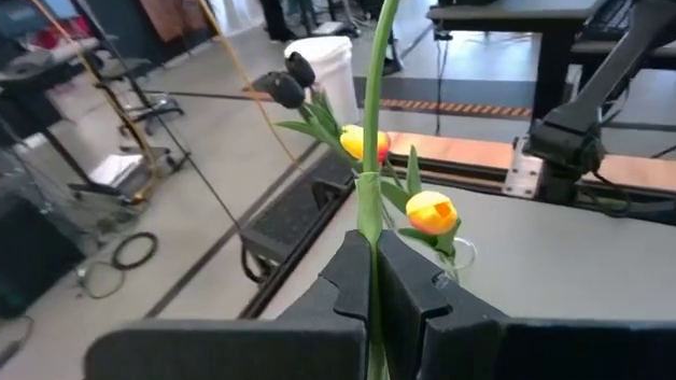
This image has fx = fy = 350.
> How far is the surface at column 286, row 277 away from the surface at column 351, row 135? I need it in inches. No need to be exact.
14 inches
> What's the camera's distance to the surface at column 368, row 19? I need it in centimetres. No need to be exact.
434 centimetres
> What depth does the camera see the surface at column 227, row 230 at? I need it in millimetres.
2005 millimetres
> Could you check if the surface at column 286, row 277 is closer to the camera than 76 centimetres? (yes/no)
yes
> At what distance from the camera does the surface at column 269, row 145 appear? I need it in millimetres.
2648 millimetres
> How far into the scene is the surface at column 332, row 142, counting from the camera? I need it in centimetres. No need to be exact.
49 centimetres
